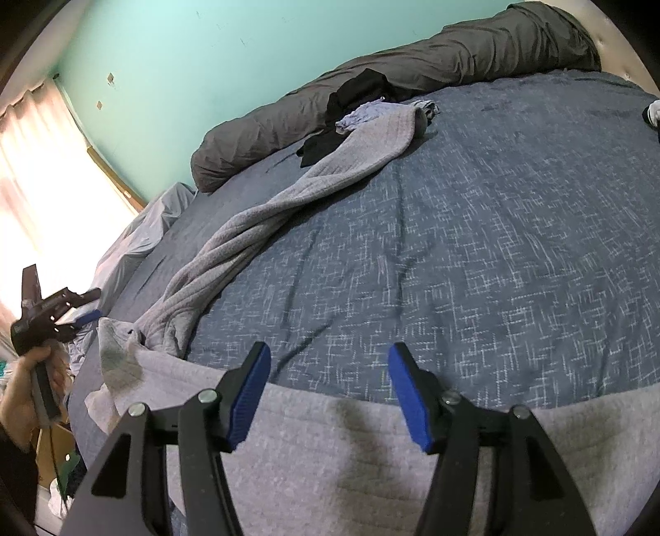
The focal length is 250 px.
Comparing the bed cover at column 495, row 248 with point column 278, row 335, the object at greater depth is point column 278, row 335.
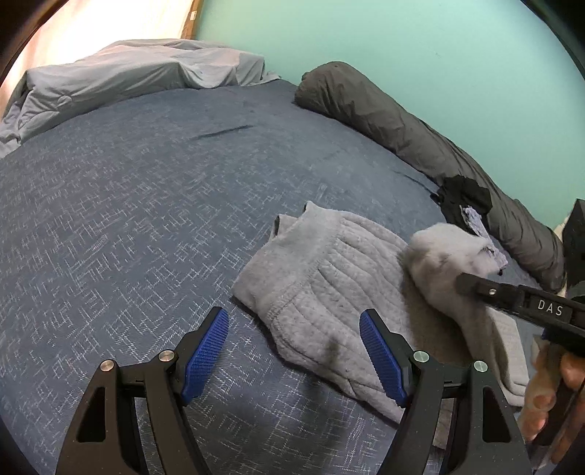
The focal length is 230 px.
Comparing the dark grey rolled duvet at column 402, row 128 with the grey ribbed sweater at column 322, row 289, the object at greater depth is the dark grey rolled duvet.
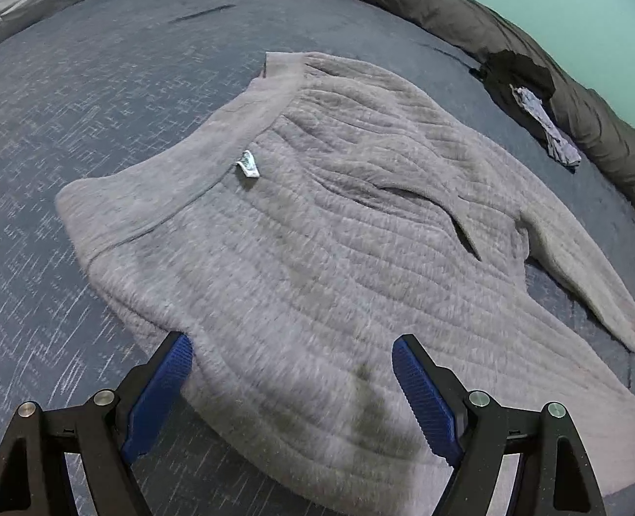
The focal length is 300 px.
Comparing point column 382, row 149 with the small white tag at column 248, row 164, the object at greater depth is point column 382, row 149.
